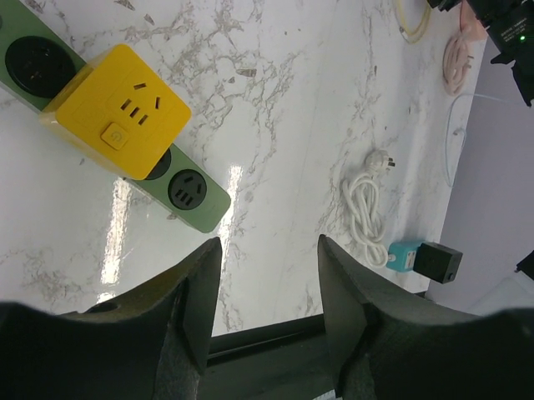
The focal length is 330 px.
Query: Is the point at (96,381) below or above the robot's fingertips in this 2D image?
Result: below
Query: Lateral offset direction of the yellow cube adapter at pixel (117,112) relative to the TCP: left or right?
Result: left
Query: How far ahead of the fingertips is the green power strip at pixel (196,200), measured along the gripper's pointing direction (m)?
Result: around 0.110m
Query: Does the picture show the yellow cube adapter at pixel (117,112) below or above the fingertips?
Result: above
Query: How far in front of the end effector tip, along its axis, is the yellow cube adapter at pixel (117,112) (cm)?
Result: around 7.7cm
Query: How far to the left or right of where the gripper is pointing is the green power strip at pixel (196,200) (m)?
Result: 0.067m to the left
